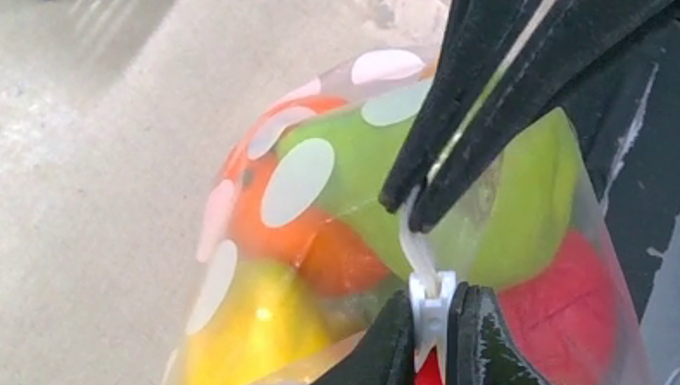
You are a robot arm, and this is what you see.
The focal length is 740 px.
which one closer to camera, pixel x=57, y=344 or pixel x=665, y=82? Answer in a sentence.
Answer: In this photo, of pixel x=57, y=344 and pixel x=665, y=82, the one closer to the camera is pixel x=57, y=344.
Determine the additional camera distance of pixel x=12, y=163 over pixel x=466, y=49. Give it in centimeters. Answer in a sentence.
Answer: Relative to the camera, pixel x=12, y=163 is deeper than pixel x=466, y=49 by 27.3 centimetres.
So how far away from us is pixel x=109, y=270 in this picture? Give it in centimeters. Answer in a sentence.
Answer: The depth at pixel x=109, y=270 is 38.8 centimetres.
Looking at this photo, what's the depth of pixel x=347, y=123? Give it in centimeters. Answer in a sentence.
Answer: The distance from the camera to pixel x=347, y=123 comes out to 22.0 centimetres.
